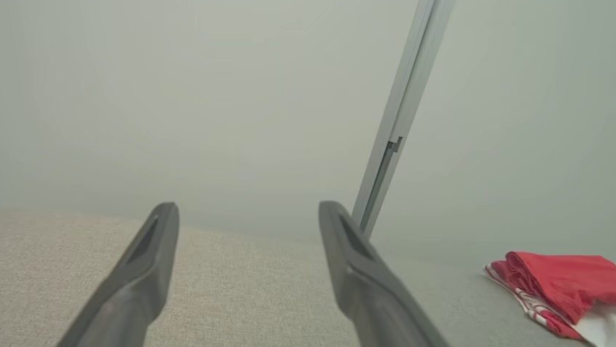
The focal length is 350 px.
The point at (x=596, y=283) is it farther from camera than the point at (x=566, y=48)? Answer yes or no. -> no
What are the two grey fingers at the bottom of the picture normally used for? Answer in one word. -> Grasping
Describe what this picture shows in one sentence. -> Two grey gripper fingers reach over a beige textured surface, with a pale wall and a slanted metal post behind and some red and white cloth at the right.
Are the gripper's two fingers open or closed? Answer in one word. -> Open
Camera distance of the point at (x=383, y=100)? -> approximately 0.748 m
